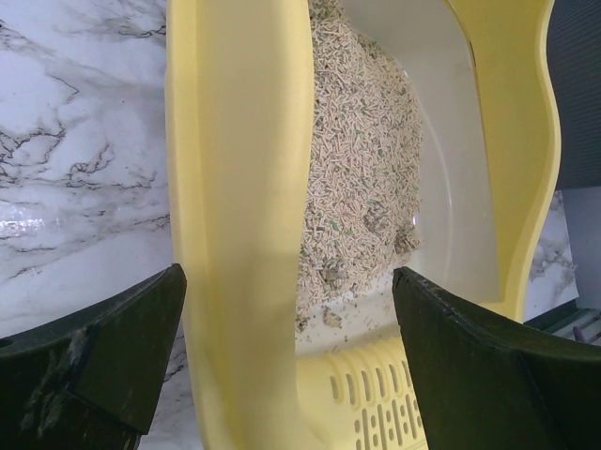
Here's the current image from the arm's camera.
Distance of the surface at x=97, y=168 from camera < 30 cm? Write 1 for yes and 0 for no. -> 1
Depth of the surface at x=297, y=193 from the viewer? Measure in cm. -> The surface at x=297, y=193 sits about 14.5 cm away.
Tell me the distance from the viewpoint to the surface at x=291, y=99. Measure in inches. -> Depth: 5.4 in.
